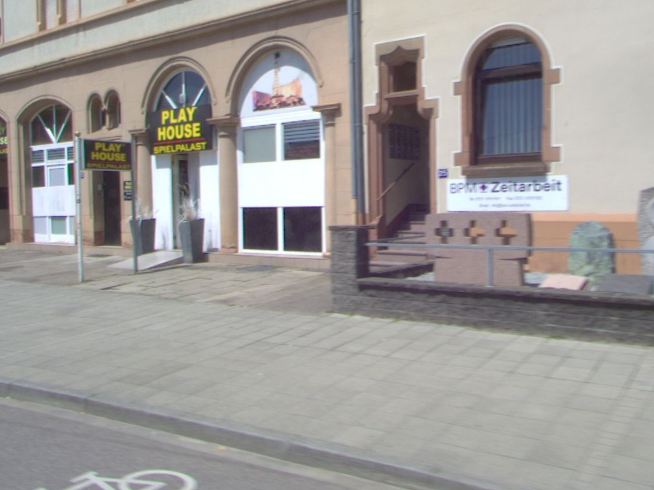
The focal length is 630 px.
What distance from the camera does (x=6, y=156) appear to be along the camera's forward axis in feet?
65.7

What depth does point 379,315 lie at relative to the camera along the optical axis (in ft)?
24.3

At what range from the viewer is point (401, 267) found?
10279 mm

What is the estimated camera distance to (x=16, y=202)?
19070mm

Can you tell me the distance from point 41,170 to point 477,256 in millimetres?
15693

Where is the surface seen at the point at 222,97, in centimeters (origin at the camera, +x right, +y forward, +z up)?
(-218, 1331, 301)

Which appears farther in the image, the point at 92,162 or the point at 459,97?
the point at 92,162

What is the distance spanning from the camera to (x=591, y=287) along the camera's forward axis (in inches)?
287

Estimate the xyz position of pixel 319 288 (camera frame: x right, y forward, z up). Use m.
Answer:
(-0.09, 9.70, -0.64)

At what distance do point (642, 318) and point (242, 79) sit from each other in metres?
9.64

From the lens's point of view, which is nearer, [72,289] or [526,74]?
[526,74]

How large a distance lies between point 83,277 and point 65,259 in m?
4.07

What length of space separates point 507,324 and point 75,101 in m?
14.1

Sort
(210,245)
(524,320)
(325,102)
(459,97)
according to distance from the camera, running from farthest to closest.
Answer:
(210,245) → (325,102) → (459,97) → (524,320)

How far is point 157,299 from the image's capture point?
9.56 metres

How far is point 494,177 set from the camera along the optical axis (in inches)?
375

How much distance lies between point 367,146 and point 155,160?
6314 mm

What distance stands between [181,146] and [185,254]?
244 centimetres

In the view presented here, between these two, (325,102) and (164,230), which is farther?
(164,230)

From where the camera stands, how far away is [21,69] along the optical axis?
60.8 ft

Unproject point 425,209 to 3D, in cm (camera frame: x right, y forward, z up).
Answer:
(197, 1229, 68)

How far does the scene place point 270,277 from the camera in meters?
11.1

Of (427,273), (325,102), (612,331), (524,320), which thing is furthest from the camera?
(325,102)
